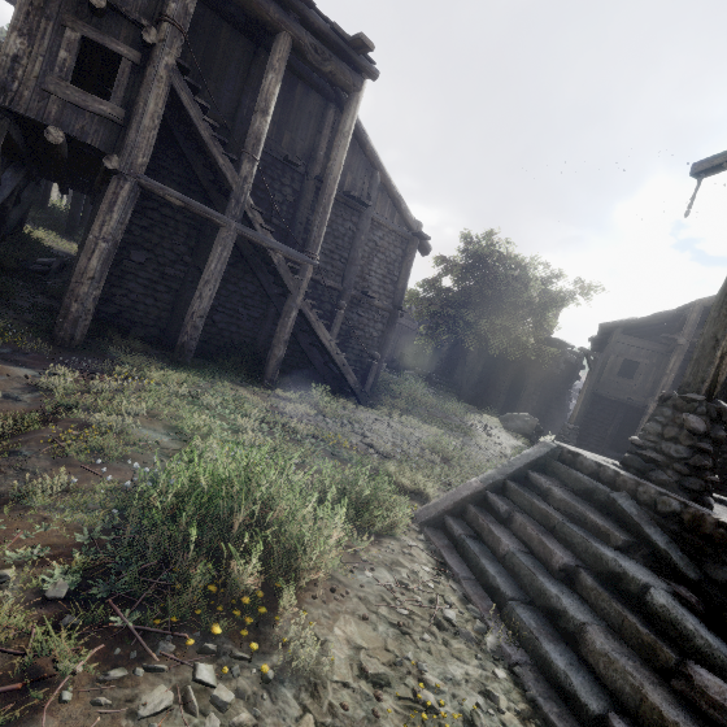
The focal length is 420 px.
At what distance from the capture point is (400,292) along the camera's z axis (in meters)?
16.3

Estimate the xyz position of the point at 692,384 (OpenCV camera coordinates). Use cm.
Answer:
(405, 27, 507)

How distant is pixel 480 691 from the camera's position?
286 centimetres

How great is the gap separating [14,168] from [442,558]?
45.3ft

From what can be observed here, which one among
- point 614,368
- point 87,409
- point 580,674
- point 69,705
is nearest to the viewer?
point 69,705

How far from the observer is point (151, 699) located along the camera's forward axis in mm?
2031

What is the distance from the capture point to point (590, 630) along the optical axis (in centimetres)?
321

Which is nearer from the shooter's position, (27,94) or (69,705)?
(69,705)

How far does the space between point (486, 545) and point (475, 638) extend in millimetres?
1437

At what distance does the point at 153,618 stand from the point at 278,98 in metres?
14.0

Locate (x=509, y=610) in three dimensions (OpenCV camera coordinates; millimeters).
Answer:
(1333, 2256, 3719)

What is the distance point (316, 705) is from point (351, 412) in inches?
388

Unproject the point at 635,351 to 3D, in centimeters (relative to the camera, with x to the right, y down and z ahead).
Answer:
(1345, -59, 2044)

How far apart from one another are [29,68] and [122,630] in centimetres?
1046

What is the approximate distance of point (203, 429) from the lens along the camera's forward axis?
6.10m

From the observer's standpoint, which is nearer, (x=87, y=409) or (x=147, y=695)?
(x=147, y=695)

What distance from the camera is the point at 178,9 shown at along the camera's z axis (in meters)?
9.07

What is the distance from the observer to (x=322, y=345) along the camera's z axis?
12.8 m

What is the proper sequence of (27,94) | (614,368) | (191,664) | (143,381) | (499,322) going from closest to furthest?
(191,664) < (143,381) < (27,94) < (614,368) < (499,322)

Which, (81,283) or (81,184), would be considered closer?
(81,283)

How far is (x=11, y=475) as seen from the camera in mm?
3673

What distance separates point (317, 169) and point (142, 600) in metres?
13.5

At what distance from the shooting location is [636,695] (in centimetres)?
270
